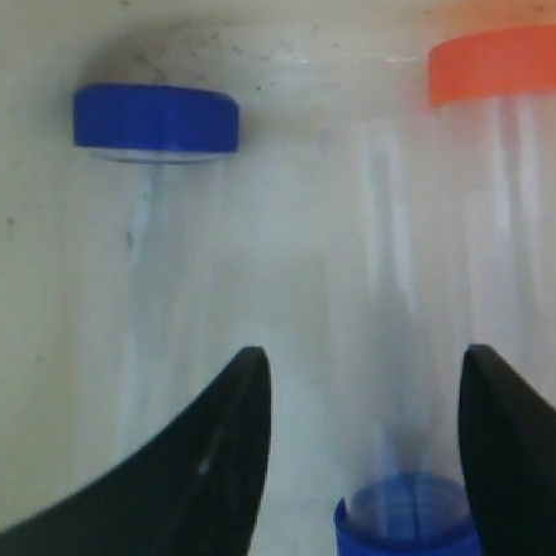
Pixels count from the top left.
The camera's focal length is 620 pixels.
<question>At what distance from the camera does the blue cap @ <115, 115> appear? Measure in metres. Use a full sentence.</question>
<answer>From the lens, the blue cap @ <115, 115> is about 0.12 metres away.</answer>
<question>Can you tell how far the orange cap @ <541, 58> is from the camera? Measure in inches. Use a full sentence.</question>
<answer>From the lens, the orange cap @ <541, 58> is about 5 inches away.</answer>
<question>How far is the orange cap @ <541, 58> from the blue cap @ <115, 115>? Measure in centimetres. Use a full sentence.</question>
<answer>The direct distance between the orange cap @ <541, 58> and the blue cap @ <115, 115> works out to 9 centimetres.</answer>
